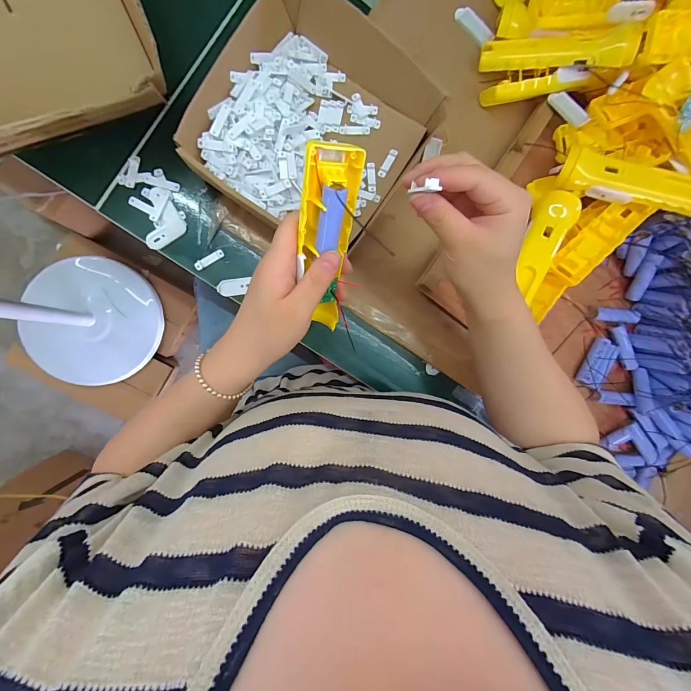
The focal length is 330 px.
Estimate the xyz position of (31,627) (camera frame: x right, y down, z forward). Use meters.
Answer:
(-0.145, 0.130, 0.154)

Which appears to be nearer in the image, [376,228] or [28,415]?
[376,228]

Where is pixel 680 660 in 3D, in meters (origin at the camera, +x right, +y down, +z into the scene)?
(0.153, 0.144, 0.152)

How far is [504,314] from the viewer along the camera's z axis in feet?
0.944

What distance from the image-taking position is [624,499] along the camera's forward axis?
0.248 m

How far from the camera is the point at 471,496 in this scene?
0.208 meters

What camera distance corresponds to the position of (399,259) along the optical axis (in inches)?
16.89

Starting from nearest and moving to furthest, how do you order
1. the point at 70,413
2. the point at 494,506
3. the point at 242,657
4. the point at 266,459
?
the point at 242,657
the point at 494,506
the point at 266,459
the point at 70,413

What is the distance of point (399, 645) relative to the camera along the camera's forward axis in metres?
0.147

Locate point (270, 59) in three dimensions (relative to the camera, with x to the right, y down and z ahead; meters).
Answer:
(-0.084, -0.321, 0.376)

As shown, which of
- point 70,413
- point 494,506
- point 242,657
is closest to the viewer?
point 242,657

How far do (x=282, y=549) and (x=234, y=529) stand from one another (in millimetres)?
33

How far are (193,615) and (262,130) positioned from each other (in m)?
0.421

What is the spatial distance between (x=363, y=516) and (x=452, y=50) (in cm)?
53.9

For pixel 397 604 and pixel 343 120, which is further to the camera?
pixel 343 120

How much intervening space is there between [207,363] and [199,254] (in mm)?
182

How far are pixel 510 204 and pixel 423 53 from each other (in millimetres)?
324

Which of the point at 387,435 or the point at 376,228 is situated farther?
the point at 376,228

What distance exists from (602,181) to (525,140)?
0.104 metres

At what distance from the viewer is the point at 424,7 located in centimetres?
41.8

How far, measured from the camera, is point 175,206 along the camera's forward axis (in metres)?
0.398

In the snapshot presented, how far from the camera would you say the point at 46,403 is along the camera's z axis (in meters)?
1.035

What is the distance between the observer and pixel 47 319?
774 mm
